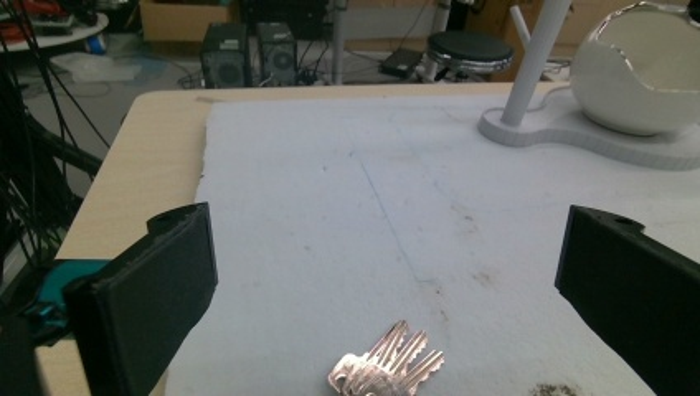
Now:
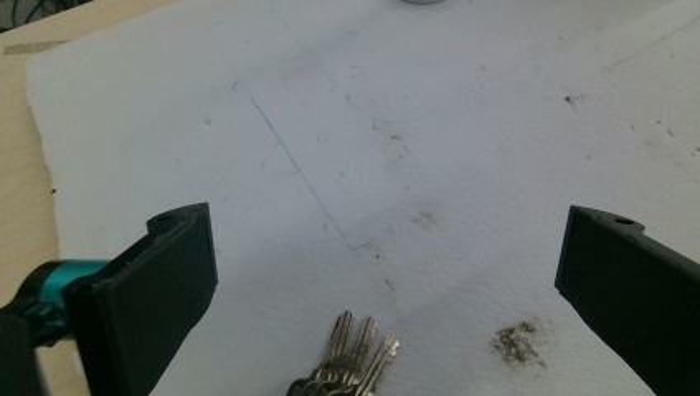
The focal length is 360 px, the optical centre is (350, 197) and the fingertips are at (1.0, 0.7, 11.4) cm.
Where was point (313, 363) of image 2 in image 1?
[365, 350]
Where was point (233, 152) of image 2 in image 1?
[339, 191]
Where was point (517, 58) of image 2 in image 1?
[578, 196]
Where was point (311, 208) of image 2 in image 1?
[390, 244]
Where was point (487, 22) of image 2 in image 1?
[555, 168]
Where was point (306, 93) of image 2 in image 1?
[403, 172]
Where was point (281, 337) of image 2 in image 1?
[342, 322]
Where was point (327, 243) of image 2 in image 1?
[398, 270]
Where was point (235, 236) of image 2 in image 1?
[324, 243]
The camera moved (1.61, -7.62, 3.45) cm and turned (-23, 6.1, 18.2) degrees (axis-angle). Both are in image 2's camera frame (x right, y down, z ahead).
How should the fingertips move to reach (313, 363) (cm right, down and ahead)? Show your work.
In image 1: (365, 350)
Lens distortion: small
With the camera's turn undone = (365, 350) rotated by (23, -6.1, -18.2) degrees = (348, 194)
Shift in y = 194 - 363 = -169 px
Pixels from centre = 194 - 197 = -3 px
Depth = (focal length * move down - pixels from centre * move ahead) / shift = (360 * (-7.62) - (-3) * 3.45) / (-169) = (-2743.2 - (-10.35)) / (-169) = -2732.85 / (-169) = 16.2 cm
Right of the camera = (x - centre x) * depth / focal length = (313 - 350) * 16.2 / 360 = -1.7 cm
Down from the camera = (y - centre y) * depth / focal length = (363 - 197) * 16.2 / 360 = 7.5 cm
Offset = (right, down, depth) - fingertips = (-1.7, 7.5, 16.2) - (1.0, 0.7, 11.4) = (-2.7, 6.8, 4.8) cm
Is that point where the fingertips would close? no
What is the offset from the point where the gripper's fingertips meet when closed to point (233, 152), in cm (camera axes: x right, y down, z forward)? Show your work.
In image 1: (339, 191)
Lens distortion: small
With the camera's turn undone = (339, 191) rotated by (23, -6.1, -18.2) degrees = (272, 50)
Shift in y = 50 - 152 = -102 px
Pixels from centre = 50 - 197 = -147 px
Depth = (focal length * move down - pixels from centre * move ahead) / shift = (360 * (-7.62) - (-147) * 3.45) / (-102) = (-2743.2 - (-507.15)) / (-102) = -2236.05 / (-102) = 21.9 cm
Right of the camera = (x - centre x) * depth / focal length = (233 - 350) * 21.9 / 360 = -7.1 cm
Down from the camera = (y - centre y) * depth / focal length = (152 - 197) * 21.9 / 360 = -2.7 cm
Offset = (right, down, depth) - fingertips = (-7.1, -2.7, 21.9) - (1.0, 0.7, 11.4) = (-8.1, -3.4, 10.5) cm
Is that point where the fingertips would close? no
